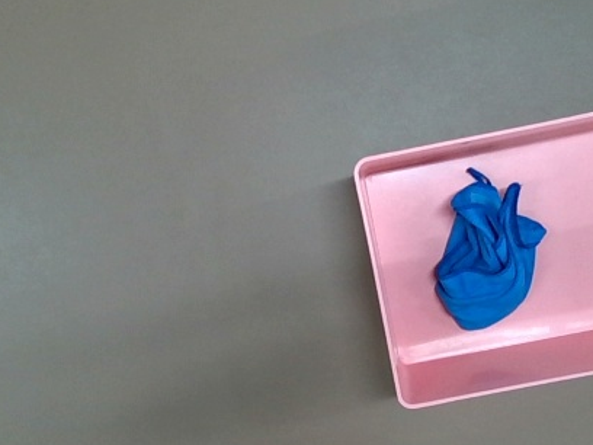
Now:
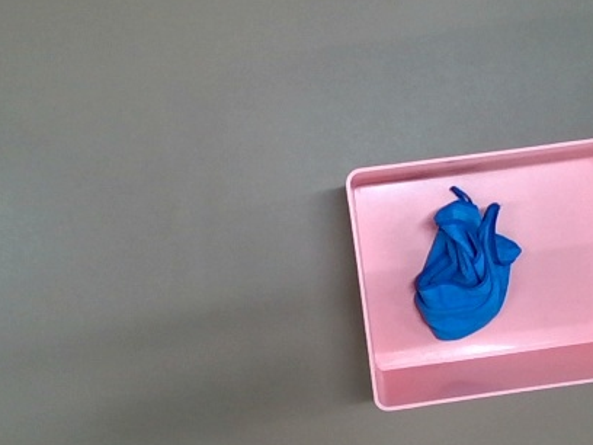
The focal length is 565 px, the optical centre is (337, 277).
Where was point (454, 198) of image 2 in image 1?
[471, 180]
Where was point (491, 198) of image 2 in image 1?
[512, 177]
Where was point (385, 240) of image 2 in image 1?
[401, 229]
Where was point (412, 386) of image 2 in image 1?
[437, 380]
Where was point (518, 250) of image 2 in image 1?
[542, 231]
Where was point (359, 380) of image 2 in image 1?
[381, 375]
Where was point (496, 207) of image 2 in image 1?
[517, 187]
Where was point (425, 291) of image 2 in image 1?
[445, 280]
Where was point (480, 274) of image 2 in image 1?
[503, 259]
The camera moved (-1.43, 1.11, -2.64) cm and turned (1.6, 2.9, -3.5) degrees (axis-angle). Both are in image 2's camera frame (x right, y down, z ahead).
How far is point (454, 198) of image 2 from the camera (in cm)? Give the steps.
In image 1: (471, 180)
Lens distortion: small
Without the rotation = (471, 180) rotated by (-1.6, -2.9, 3.5) degrees = (446, 204)
Disparity in x = 446 − 454 = -8 px, too small to triangulate
Depth by eye ≈ 63.0 cm
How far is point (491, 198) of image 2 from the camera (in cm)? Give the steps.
In image 1: (512, 177)
Lens distortion: small
Without the rotation = (512, 177) rotated by (-1.6, -2.9, 3.5) degrees = (486, 204)
Disparity in y = 204 − 198 = 6 px, too small to triangulate
Depth by eye ≈ 63.1 cm
